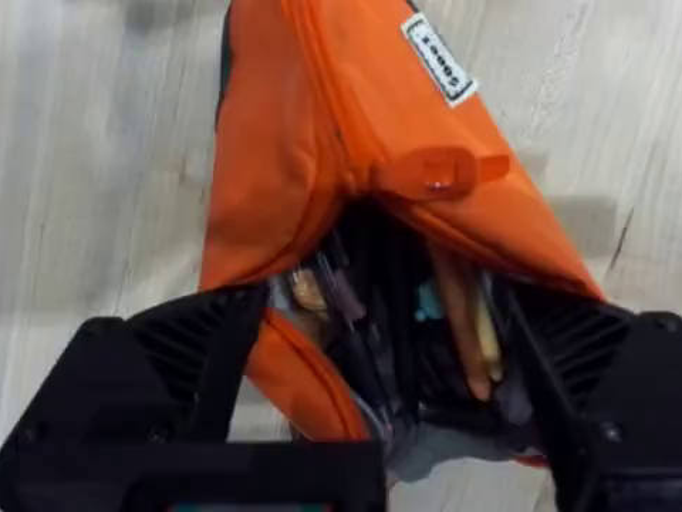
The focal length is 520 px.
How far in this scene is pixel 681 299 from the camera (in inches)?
9.39

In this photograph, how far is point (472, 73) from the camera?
233 mm

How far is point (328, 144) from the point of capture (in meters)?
0.177

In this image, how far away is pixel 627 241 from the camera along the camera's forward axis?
0.778 ft

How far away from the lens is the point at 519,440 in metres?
0.222

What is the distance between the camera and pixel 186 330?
0.172 metres

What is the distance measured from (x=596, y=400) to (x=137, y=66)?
0.782ft

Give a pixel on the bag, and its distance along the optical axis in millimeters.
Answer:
[330, 128], 176 millimeters

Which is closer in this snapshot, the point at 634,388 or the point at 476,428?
the point at 634,388

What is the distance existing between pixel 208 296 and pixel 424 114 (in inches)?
3.85

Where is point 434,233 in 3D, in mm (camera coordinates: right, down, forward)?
(33, -8, 181)

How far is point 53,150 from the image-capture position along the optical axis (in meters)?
0.263

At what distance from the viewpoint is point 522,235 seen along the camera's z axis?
17.7 centimetres

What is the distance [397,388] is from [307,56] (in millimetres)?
137

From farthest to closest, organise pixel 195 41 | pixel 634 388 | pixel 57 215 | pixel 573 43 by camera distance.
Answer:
pixel 57 215
pixel 195 41
pixel 573 43
pixel 634 388

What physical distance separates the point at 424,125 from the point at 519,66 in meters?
0.085

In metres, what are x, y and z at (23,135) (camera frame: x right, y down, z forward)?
(-0.154, -0.059, 0.263)

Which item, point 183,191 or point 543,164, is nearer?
point 543,164
